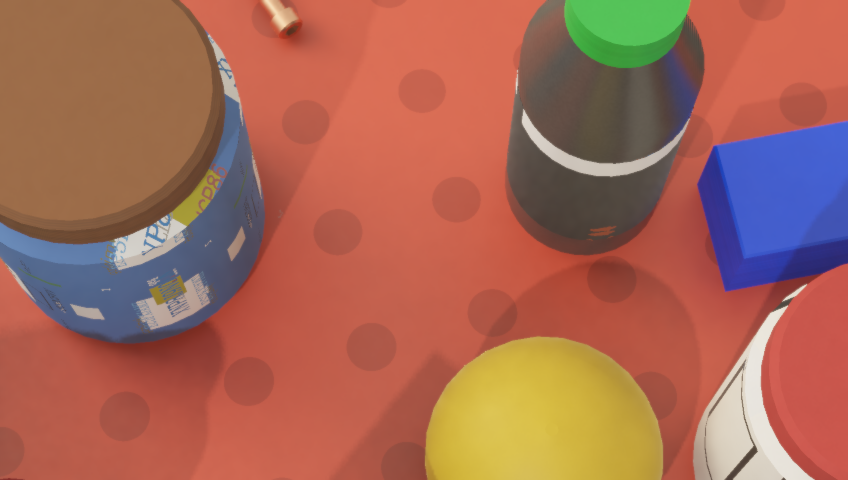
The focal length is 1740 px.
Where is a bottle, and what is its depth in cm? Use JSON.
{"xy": [599, 118], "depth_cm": 45.0}
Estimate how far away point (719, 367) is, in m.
0.532
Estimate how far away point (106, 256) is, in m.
0.454
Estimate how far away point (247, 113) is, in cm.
55.9
